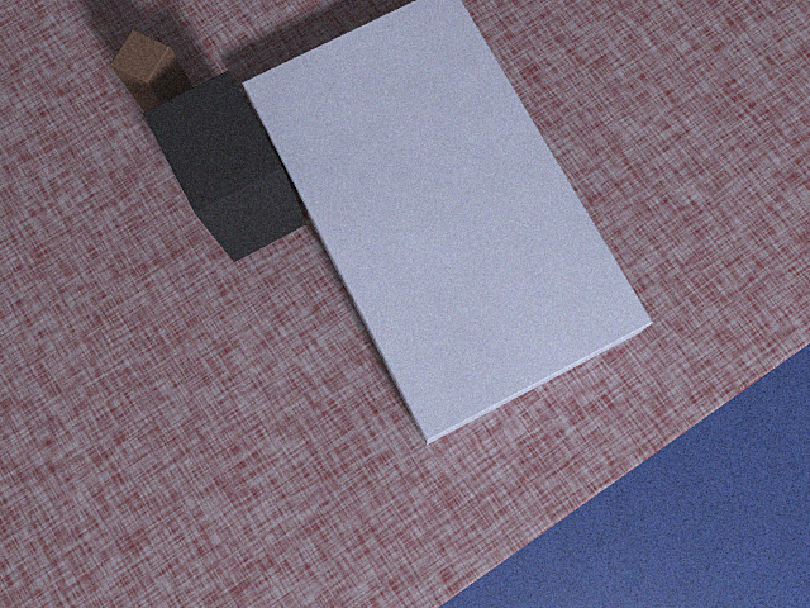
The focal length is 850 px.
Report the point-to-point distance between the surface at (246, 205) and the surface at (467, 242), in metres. 0.122m.
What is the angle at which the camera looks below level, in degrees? 77°.
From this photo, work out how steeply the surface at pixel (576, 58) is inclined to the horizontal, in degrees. 0°.
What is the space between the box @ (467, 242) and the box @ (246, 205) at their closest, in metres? 0.003m.
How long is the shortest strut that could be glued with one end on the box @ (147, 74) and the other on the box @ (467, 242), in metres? 0.031m.
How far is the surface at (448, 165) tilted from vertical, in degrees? 90°.
